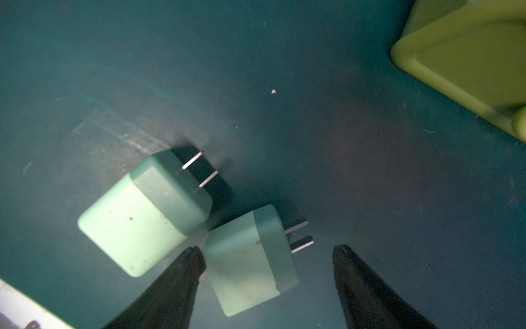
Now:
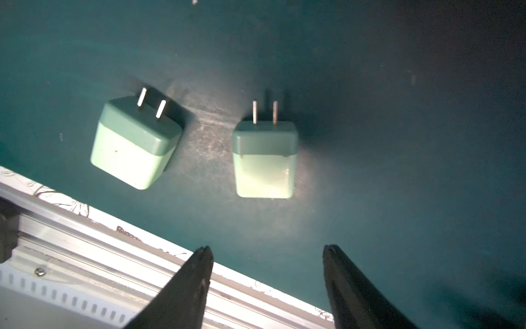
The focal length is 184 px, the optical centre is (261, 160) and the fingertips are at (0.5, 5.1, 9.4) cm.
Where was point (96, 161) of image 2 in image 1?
[87, 224]
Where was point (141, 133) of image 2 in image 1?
[179, 204]
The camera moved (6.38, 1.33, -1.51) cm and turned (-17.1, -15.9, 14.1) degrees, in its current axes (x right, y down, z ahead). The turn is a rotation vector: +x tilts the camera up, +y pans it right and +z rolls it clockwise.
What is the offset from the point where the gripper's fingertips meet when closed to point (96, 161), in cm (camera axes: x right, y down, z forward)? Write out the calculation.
In image 1: (87, 224)
Lens distortion: small
Corrected for the turn = (87, 224) rotated by (17.1, 15.9, -14.1) degrees = (182, 187)
Parallax in x = 182 - 96 = 86 px
Pixels from centre = 182 - 261 = -79 px
Depth = (focal length × move right - pixels from centre × move ahead) / parallax = (184 × 6.38 - (-79) × (-1.51)) / 86 = (1173.92 - 119.29) / 86 = 1054.63 / 86 = 12.3 cm
Right of the camera = (x - centre x) × depth / focal length = (96 - 261) × 12.3 / 184 = -11.0 cm
Down from the camera = (y - centre y) × depth / focal length = (161 - 160) × 12.3 / 184 = 0.1 cm
From the fingertips = (right, down, depth) - fingertips = (-11.0, 0.1, 12.3) - (0.5, 5.1, 9.4) = (-11.5, -5.0, 2.9) cm
Would the fingertips close on that exact spot? no
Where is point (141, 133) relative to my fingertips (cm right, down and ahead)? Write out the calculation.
In image 1: (179, 204)
Lens distortion: small
Corrected for the turn = (179, 204) rotated by (17.1, 15.9, -14.1) degrees = (241, 158)
Parallax in x = 241 - 141 = 100 px
Pixels from centre = 241 - 261 = -20 px
Depth = (focal length × move right - pixels from centre × move ahead) / parallax = (184 × 6.38 - (-20) × (-1.51)) / 100 = (1173.92 - 30.2) / 100 = 1143.72 / 100 = 11.4 cm
Right of the camera = (x - centre x) × depth / focal length = (141 - 261) × 11.4 / 184 = -7.4 cm
Down from the camera = (y - centre y) × depth / focal length = (133 - 160) × 11.4 / 184 = -1.7 cm
From the fingertips = (right, down, depth) - fingertips = (-7.4, -1.7, 11.4) - (0.5, 5.1, 9.4) = (-7.9, -6.8, 2.0) cm
Would the fingertips close on that exact spot? no
